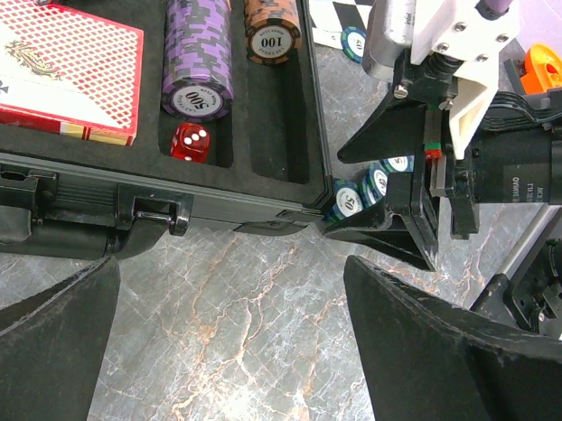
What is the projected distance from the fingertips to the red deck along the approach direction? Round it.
0.08 m.
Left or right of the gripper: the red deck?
Left.
